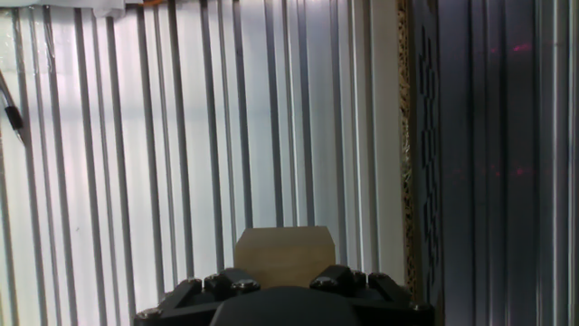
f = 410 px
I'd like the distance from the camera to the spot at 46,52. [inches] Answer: About 20.4 in.
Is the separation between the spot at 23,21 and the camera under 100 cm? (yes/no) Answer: Yes
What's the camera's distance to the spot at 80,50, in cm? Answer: Looks like 51.5 cm.
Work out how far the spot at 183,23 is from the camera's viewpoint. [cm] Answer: The spot at 183,23 sits about 50.8 cm away.
